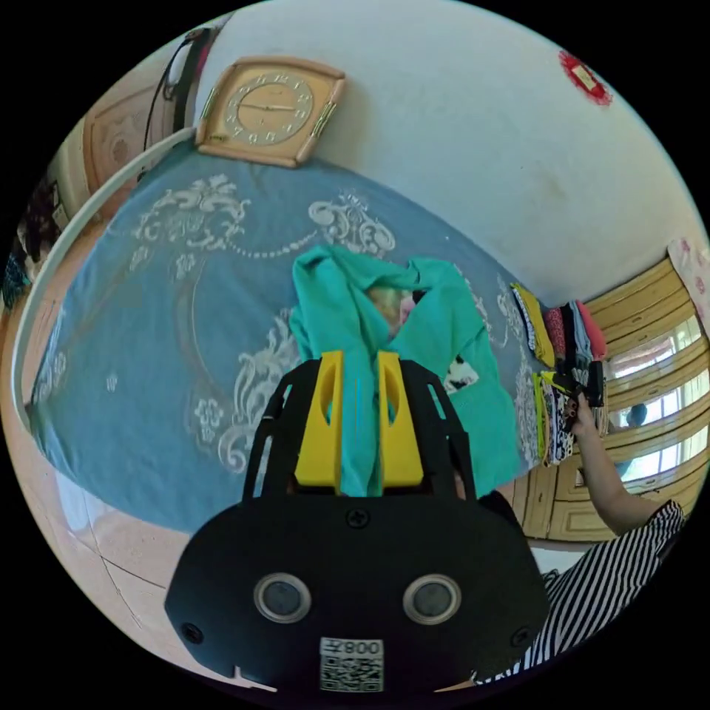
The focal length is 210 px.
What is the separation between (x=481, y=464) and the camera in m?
0.418

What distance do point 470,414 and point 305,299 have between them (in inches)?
17.39

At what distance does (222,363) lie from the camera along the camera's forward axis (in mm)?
268

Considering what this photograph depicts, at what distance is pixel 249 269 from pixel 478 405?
1.956ft

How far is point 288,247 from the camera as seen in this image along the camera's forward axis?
0.376 metres

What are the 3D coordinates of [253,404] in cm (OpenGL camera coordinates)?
(-15.0, -6.2, -27.3)

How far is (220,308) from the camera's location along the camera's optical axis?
11.28 inches

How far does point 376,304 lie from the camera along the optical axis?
1.387ft

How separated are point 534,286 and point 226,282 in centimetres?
165.6

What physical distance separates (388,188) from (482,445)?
91.2cm

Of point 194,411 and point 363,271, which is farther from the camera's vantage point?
point 363,271

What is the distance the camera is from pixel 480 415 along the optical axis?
1.526 ft

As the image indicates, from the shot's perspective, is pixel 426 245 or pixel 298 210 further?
pixel 426 245

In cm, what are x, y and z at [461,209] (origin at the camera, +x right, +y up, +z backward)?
(44.5, 64.9, -68.3)

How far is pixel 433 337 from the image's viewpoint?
0.446 m

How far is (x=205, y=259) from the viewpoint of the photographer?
0.953 ft

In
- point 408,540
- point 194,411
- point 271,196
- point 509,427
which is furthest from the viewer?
point 509,427

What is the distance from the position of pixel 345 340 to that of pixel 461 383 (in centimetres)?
29.7

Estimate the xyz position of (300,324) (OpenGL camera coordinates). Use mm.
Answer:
(-95, 62, -335)

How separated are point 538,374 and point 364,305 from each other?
0.879 meters

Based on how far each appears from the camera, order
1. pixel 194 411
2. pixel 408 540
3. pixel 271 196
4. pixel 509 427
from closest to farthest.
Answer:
pixel 408 540, pixel 194 411, pixel 271 196, pixel 509 427

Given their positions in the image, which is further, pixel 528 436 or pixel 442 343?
pixel 528 436

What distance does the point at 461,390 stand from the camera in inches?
17.73
